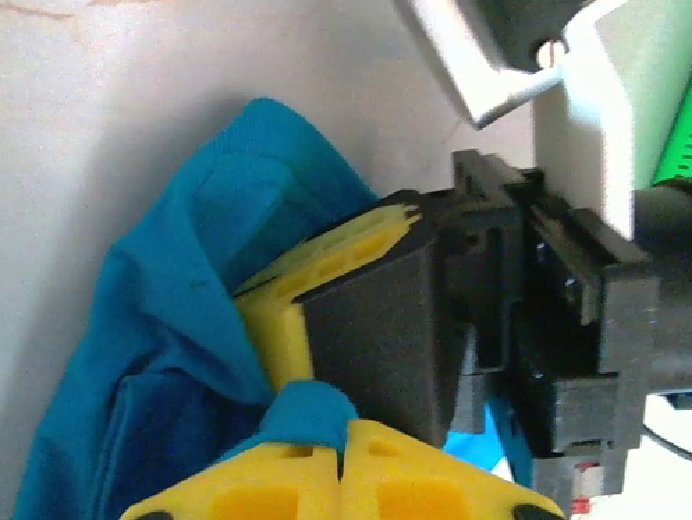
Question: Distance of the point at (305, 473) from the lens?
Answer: 73 millimeters.

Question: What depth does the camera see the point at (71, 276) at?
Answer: 129 millimeters.

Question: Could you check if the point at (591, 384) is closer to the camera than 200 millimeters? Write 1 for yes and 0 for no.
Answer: 1

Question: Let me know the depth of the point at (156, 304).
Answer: 123 millimeters.

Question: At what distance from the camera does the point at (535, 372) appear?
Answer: 118 millimeters.

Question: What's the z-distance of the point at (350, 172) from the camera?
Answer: 163 millimeters.

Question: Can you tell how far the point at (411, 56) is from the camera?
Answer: 184 millimeters.

